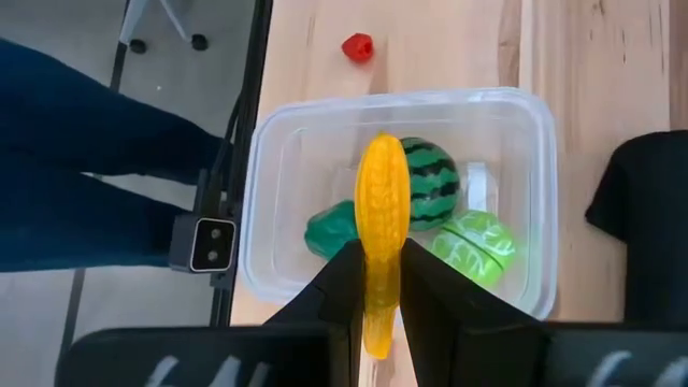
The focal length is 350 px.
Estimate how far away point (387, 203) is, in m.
0.097
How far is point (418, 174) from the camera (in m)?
0.207
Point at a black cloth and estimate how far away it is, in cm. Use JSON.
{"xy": [639, 208], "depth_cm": 19.6}
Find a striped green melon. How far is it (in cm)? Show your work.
Position in the image: (435, 184)
Edge pixels: (428, 142), (437, 226)
Apparent size = sqrt((437 - 428)^2 + (226 - 142)^2) = 84 px
True size ≈ 5.2 cm
Depth = focal length * true size / apparent size = 350 * 5.2 / 84 = 21.7 cm
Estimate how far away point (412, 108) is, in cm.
19.3
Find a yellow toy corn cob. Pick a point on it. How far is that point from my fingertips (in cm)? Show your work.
Where the fingertips would meet: at (384, 253), depth ≈ 10.9 cm
Yellow toy corn cob: at (383, 184), depth ≈ 9.7 cm
Ahead = object depth - fingertip depth = 9.7 - 10.9 = -1.2 cm
Right of the fingertips ≈ -0.2 cm
Down from the fingertips ≈ -2.1 cm
Distance = sqrt(ahead^2 + right^2 + down^2) = sqrt((-1.2)^2 + (-0.2)^2 + (-2.1)^2) = 2.4 cm
